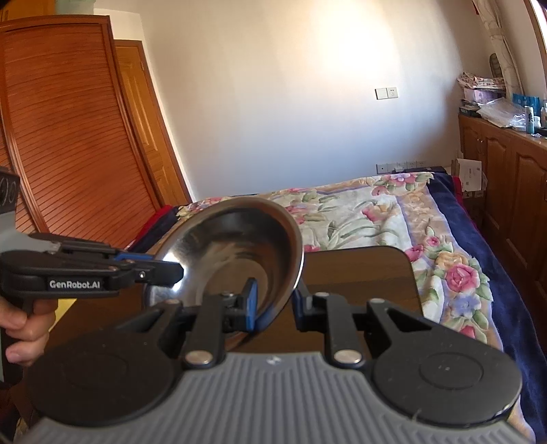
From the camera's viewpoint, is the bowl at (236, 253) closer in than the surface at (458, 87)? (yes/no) yes
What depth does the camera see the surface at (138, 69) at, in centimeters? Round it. I'd estimate 180cm.
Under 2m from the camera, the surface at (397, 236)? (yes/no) yes
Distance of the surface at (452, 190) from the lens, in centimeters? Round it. 98cm, roughly.
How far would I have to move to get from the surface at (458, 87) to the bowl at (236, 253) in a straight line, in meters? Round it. Roughly 2.21m.
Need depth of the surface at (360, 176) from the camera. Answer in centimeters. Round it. It's roughly 202cm from the lens.
